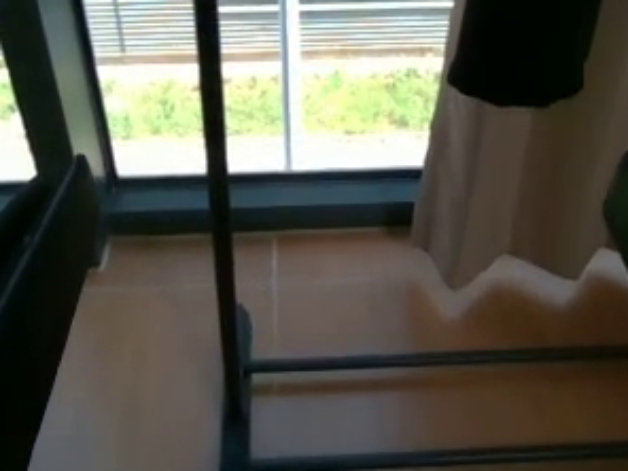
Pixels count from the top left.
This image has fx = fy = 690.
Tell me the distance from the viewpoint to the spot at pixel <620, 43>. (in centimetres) About 87.0 cm.
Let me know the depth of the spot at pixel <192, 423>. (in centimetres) The spot at pixel <192, 423> sits about 108.1 cm away.
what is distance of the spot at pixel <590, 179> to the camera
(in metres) I'd estimate 0.964 m.
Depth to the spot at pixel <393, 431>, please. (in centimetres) I'd estimate 106.2 cm.
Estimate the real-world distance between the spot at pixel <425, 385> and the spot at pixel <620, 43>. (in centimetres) About 59.5 cm.
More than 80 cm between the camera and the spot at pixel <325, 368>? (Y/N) Y
